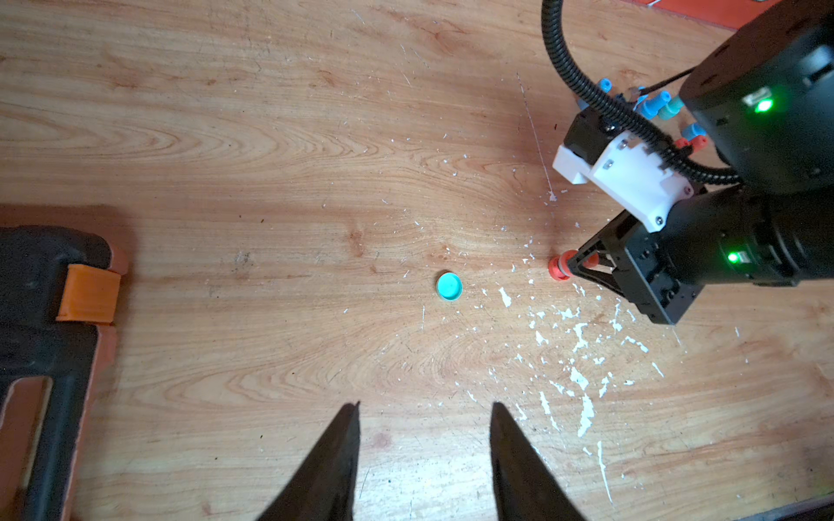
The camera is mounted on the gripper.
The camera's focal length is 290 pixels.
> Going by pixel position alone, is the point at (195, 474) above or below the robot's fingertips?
below
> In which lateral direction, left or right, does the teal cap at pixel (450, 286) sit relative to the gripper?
right
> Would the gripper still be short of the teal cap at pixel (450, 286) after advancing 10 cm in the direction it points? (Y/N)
Y
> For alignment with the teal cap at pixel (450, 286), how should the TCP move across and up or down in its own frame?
right by 3.0 cm / down by 7.6 cm
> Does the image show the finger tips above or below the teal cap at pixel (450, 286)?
below
